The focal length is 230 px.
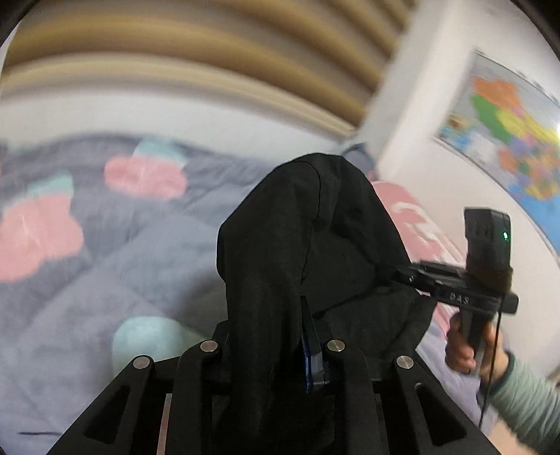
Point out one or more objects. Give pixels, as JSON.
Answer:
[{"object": "large black fabric garment", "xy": [301, 249]}]

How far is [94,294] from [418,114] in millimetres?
1187

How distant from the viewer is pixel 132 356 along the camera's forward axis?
0.188 metres

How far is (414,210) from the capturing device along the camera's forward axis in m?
0.730

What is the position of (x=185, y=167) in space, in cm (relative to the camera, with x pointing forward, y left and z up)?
(56.8, 25.7, 16.8)

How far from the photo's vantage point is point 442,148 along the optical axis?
0.803 metres

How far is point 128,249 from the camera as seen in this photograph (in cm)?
31.3

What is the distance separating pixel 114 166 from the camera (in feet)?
1.424

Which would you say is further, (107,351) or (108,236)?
(108,236)

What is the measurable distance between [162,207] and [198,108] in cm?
35.4

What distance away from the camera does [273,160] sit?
84.5 centimetres

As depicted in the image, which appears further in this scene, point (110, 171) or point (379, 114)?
point (379, 114)

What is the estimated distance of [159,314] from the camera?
25.3cm

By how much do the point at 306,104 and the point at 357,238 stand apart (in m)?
0.695

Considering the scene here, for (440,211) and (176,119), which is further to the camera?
(440,211)

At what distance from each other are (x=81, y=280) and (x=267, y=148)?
731mm

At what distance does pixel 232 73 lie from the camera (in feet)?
1.771

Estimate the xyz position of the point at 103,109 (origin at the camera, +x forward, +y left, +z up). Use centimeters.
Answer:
(42.3, 48.3, 33.9)
